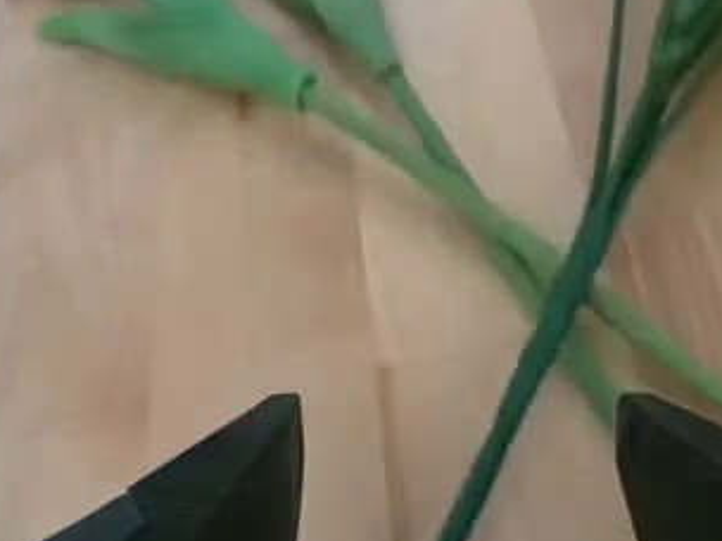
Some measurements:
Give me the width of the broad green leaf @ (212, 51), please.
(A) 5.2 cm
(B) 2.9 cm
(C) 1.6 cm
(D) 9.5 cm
(C)
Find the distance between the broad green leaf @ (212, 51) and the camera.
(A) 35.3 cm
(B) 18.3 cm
(B)
